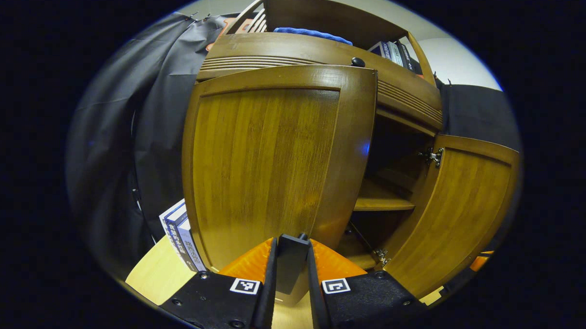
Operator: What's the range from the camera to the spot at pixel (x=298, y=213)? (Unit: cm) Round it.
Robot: About 16 centimeters.
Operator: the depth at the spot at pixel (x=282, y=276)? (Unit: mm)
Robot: About 129 millimeters.
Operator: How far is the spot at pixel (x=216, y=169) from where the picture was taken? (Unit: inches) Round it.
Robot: About 8 inches.
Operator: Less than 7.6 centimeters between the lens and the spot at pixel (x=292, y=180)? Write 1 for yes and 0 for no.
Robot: 0
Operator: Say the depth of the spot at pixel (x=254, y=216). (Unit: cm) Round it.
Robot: About 19 centimeters.
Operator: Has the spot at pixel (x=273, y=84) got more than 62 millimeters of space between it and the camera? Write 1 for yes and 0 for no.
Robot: 1
